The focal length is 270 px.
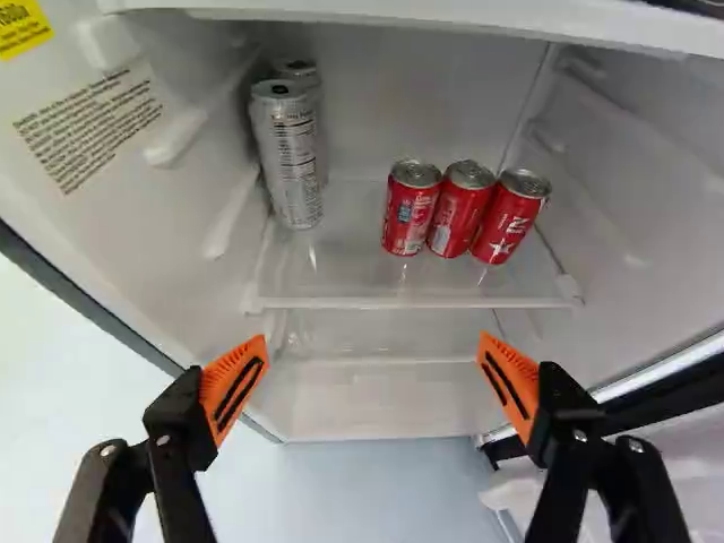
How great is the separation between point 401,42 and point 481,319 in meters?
0.43

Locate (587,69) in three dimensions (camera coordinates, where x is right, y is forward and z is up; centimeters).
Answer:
(24.9, 30.3, 24.8)

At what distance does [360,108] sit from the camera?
0.39m

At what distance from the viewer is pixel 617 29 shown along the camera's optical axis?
131 millimetres

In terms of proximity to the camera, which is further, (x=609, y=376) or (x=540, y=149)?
(x=540, y=149)

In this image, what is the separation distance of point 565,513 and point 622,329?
0.916ft

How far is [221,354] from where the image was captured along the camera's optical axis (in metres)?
0.25

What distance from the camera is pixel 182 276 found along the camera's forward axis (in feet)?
0.63

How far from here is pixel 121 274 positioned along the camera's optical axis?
0.14 m

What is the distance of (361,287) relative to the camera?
0.32m

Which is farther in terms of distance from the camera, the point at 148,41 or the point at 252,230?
the point at 252,230

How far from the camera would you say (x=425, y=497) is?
0.51m

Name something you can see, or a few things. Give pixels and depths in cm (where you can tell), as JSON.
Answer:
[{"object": "glass shelf", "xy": [395, 300]}, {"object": "white ledge", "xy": [431, 13], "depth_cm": 12.7}]

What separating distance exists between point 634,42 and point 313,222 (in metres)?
0.33

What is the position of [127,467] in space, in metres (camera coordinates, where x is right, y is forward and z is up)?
(-0.093, 0.099, -0.070)

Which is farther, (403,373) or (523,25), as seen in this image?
(403,373)

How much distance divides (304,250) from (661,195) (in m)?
0.37

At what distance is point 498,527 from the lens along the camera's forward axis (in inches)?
19.23
